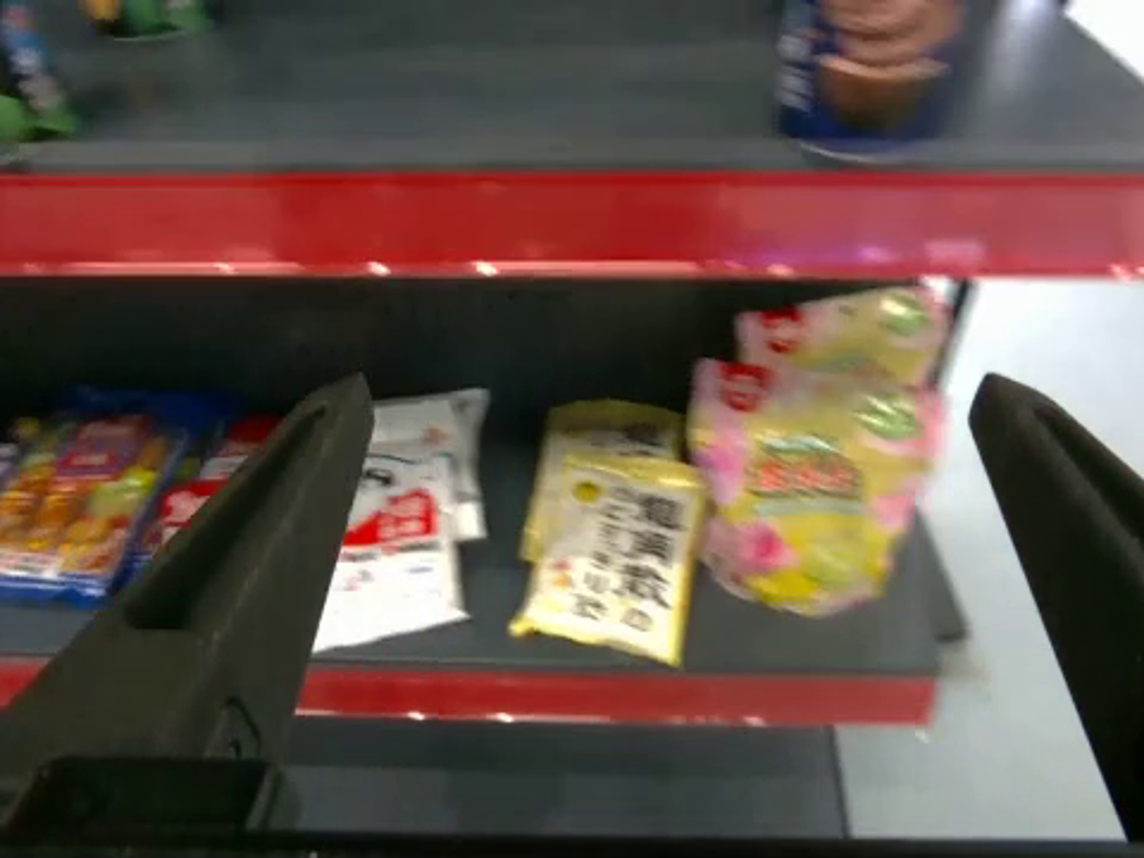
Check whether the width of the pink-and-green candy bag at 816,465 is under 0.08 m.

No

Distance of the blue chip canister at 873,58 from the lens, in meters? Leave out the unit.

0.277

